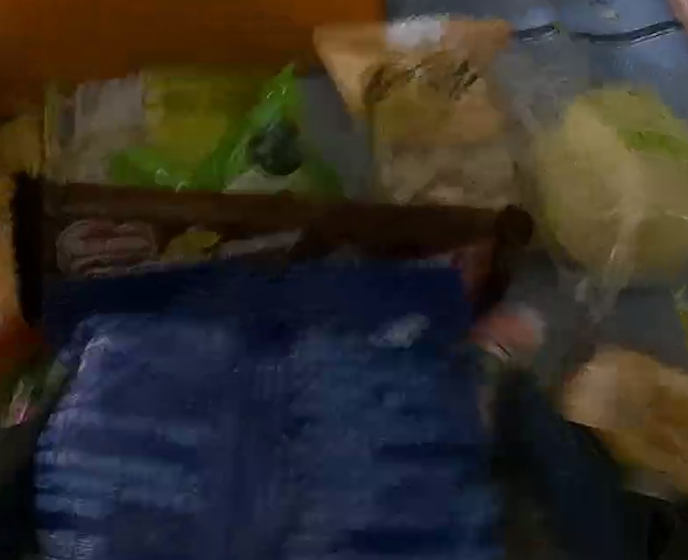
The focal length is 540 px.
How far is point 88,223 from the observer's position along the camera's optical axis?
101 millimetres

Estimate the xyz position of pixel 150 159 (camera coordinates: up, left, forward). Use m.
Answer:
(0.037, 0.060, 0.158)

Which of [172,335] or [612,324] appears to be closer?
[172,335]

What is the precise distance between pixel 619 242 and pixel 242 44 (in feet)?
0.47

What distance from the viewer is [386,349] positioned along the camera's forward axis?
0.10 metres

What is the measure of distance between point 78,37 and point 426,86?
12.2 cm

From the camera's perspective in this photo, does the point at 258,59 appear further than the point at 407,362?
Yes

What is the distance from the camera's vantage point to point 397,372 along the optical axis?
0.313ft

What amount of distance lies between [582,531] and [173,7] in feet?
0.60

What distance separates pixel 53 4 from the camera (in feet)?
0.48

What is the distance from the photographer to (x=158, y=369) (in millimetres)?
86

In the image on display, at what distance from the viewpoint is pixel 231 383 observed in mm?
86

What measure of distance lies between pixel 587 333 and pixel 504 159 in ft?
0.18

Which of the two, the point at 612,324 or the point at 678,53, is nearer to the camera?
the point at 612,324

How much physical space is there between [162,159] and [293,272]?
0.261 feet

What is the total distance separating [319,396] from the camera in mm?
88

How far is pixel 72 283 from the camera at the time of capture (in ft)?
0.33

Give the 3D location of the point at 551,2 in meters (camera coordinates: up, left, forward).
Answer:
(0.125, -0.100, 0.214)

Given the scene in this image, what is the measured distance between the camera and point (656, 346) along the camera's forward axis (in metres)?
0.14

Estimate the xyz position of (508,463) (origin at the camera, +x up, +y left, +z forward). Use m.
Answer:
(-0.033, -0.030, 0.091)

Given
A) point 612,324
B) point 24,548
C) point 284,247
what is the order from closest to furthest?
point 24,548 → point 284,247 → point 612,324

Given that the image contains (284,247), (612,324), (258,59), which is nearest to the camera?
(284,247)

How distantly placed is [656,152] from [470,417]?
90 millimetres
